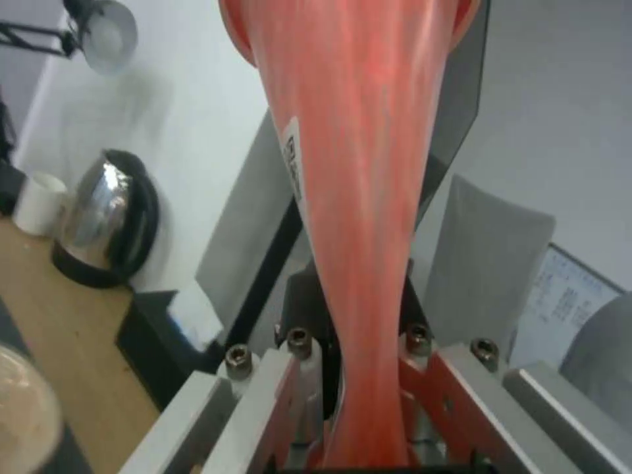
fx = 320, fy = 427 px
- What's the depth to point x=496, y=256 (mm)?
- The camera is 1262 mm from point x=496, y=256.
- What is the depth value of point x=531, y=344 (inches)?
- 77.0 in, roughly.
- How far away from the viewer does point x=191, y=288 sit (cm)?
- 70.2 cm.
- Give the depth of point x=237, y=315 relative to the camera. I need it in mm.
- Around 857 mm.
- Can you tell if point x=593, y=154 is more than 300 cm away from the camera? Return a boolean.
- False
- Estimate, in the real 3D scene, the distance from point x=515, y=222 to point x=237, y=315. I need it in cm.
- I'd say 104.2 cm.
